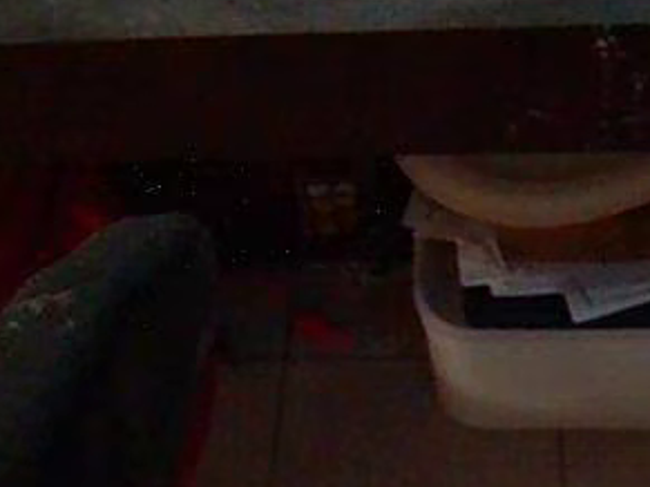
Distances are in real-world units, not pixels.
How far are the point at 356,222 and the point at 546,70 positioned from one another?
0.787 m

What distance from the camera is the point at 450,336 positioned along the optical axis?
0.745 meters

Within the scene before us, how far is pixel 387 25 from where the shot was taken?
0.222 meters

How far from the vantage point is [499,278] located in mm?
704

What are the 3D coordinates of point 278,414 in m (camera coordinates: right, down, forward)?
(-0.046, 0.174, 0.942)

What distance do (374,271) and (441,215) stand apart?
28.9 centimetres

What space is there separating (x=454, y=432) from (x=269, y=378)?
201mm

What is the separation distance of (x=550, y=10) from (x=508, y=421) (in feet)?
2.347

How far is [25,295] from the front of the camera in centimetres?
7.8

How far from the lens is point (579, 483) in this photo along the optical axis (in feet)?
2.819

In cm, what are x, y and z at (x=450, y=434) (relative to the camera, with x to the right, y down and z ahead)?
(12.6, 19.0, 90.4)

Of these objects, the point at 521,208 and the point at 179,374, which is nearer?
the point at 179,374

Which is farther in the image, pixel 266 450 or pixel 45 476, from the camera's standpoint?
pixel 266 450

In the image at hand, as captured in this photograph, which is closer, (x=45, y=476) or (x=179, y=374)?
(x=45, y=476)

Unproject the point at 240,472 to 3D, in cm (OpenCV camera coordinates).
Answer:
(-8.1, 22.5, 91.4)

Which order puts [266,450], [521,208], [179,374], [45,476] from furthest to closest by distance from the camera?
[266,450] → [521,208] → [179,374] → [45,476]

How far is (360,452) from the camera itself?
90.8cm

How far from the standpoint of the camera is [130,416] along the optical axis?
76 millimetres

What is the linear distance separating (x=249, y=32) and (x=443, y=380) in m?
0.651

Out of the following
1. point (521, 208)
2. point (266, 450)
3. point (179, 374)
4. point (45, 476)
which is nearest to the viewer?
point (45, 476)

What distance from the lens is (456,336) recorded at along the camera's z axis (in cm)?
74.0

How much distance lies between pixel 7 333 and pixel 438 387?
2.768 ft

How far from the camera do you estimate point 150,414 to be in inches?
3.17
